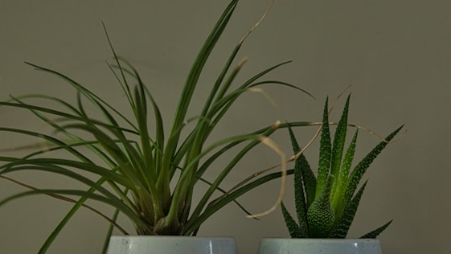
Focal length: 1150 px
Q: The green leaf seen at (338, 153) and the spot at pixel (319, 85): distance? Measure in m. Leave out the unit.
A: 0.099
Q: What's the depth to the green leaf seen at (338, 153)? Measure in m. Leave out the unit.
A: 0.761
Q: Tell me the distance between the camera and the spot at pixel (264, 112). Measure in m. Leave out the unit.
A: 0.836
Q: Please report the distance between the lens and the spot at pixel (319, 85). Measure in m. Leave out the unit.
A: 0.842
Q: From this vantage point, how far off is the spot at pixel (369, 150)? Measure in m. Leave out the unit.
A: 0.844
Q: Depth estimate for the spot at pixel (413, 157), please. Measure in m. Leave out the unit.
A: 0.846
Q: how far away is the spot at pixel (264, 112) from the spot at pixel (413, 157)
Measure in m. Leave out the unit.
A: 0.114
